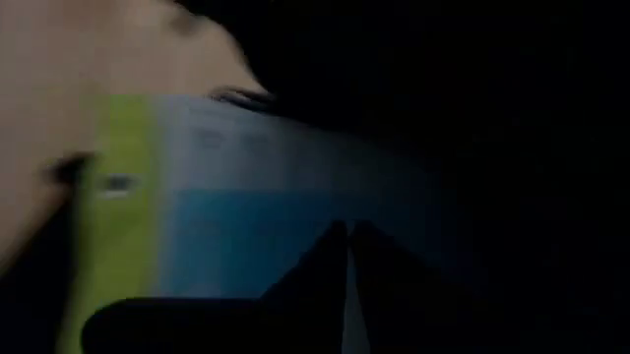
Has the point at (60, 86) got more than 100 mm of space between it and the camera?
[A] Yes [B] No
A
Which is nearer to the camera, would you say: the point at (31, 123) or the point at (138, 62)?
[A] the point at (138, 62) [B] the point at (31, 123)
B
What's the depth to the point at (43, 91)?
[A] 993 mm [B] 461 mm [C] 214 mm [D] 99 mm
C
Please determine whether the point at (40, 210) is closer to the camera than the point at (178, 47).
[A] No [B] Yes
B
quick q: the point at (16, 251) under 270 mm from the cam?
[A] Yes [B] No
A
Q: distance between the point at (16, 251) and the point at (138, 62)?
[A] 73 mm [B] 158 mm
B
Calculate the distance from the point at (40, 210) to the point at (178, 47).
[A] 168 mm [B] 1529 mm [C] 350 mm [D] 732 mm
A
